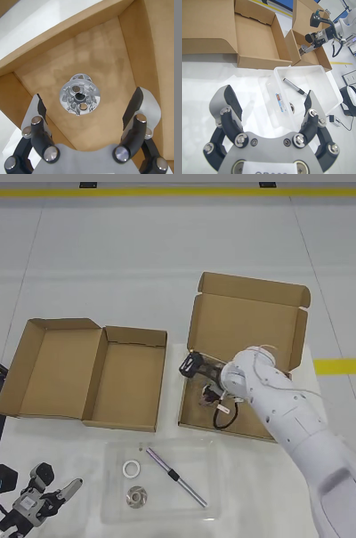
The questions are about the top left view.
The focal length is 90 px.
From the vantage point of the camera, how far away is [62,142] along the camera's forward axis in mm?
229

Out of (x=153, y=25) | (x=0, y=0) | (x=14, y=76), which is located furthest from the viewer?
(x=14, y=76)

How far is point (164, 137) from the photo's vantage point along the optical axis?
14.5 cm

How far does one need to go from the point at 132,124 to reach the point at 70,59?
13.4 centimetres

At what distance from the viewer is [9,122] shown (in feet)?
0.769

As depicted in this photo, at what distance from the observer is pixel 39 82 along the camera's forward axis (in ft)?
0.597

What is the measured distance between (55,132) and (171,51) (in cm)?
25.1

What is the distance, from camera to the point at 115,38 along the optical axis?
0.478 feet

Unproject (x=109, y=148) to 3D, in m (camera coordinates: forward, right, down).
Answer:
(0.062, 0.015, 0.041)

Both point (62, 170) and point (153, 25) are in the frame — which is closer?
point (62, 170)

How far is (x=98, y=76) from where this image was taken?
0.576 feet

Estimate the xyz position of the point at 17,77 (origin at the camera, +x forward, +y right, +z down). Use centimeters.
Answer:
(17.8, -13.1, -1.6)

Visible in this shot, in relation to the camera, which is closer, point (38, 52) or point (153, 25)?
point (153, 25)

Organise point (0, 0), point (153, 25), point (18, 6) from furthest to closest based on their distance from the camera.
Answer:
point (18, 6) > point (0, 0) > point (153, 25)

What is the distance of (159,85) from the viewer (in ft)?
0.346

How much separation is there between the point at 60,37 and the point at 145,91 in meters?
0.111

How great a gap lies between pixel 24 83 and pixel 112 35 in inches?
7.19

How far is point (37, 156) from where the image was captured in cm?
29.2

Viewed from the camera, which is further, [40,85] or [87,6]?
[40,85]

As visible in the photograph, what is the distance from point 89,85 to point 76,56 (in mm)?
72

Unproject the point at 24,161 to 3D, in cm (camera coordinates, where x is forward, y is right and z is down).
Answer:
(7.0, -4.7, 5.6)

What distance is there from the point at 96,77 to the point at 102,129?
13.5 centimetres

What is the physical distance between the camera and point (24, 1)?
0.413ft
